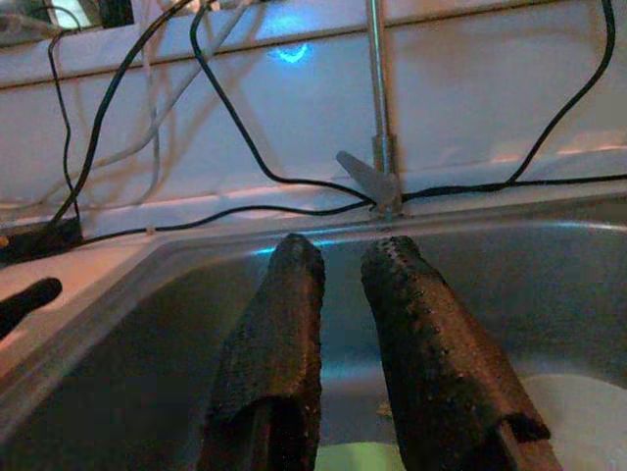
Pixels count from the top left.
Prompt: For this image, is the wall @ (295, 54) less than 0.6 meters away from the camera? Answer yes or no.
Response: yes

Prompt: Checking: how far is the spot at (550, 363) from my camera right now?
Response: The camera is 391 millimeters from the spot at (550, 363).

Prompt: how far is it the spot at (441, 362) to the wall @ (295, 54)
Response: My estimate is 438 millimeters.

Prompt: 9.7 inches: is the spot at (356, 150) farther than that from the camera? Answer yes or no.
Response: yes

